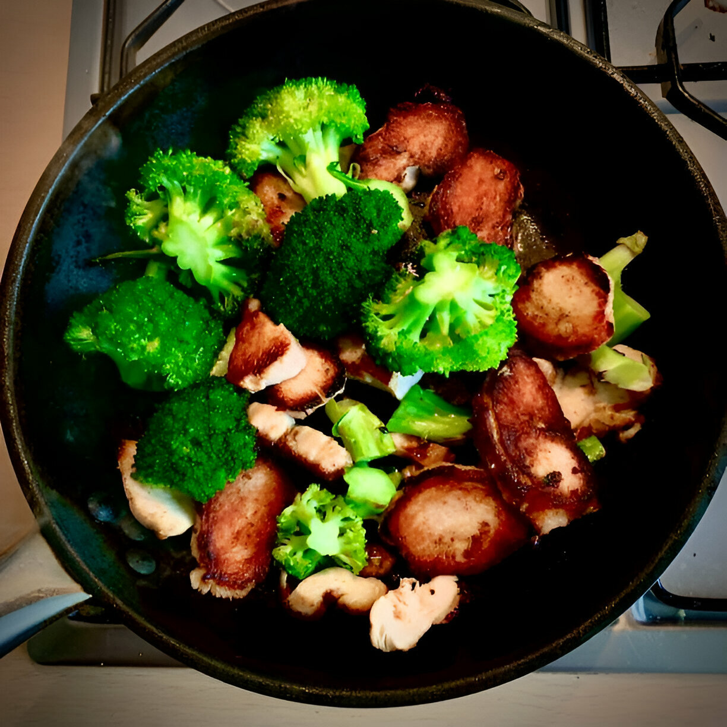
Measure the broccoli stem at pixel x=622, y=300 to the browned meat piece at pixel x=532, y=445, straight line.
about 70 millimeters
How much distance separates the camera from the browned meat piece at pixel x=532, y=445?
about 291 millimeters
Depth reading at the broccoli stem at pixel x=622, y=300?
about 312 millimeters
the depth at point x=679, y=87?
about 321 millimeters
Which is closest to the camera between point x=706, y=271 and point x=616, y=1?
point x=706, y=271
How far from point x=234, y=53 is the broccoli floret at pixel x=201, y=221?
about 64 millimeters
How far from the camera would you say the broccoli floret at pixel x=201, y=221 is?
about 298 millimeters
